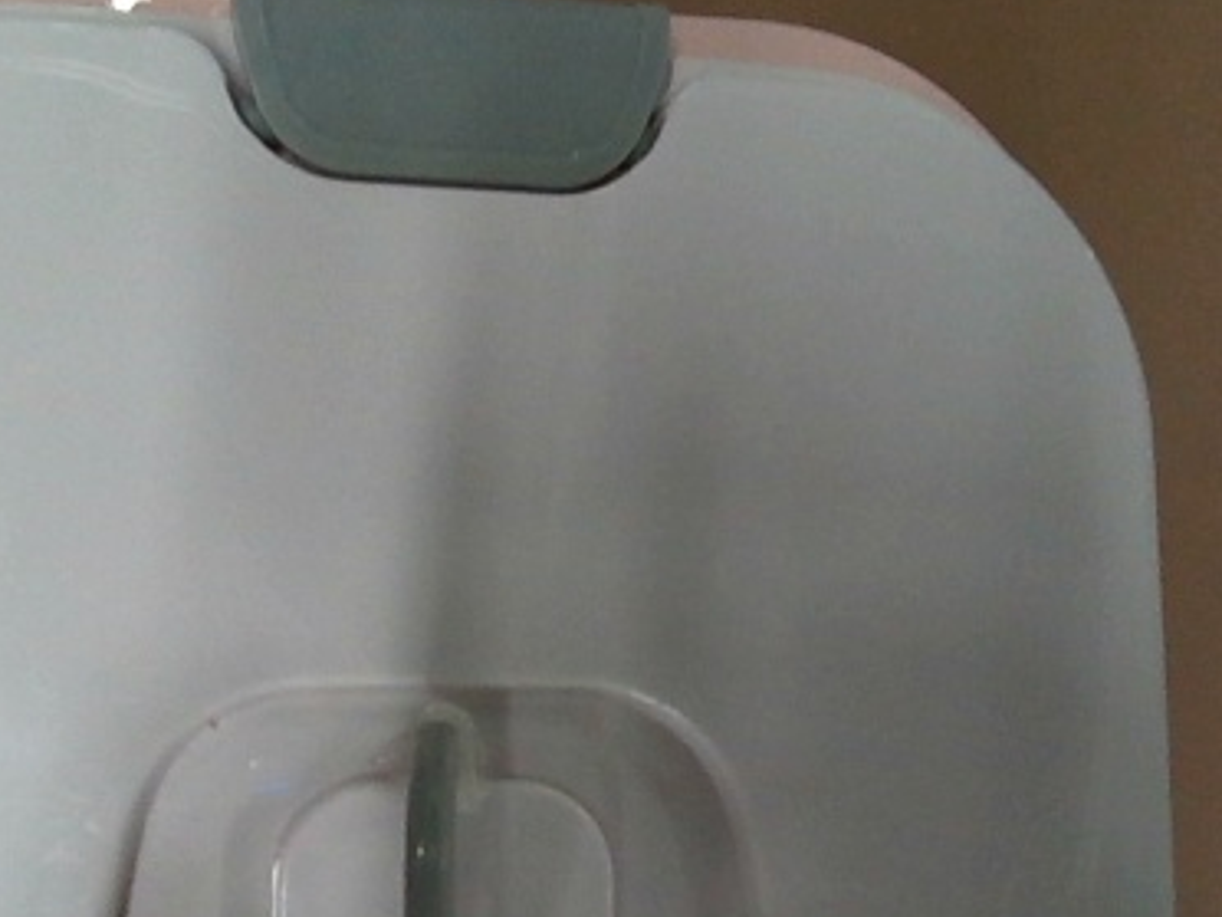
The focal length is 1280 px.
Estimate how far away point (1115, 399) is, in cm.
19.7
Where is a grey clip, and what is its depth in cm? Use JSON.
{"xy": [379, 80], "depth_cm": 18.7}
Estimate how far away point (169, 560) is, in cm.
18.8
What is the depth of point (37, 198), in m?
0.182
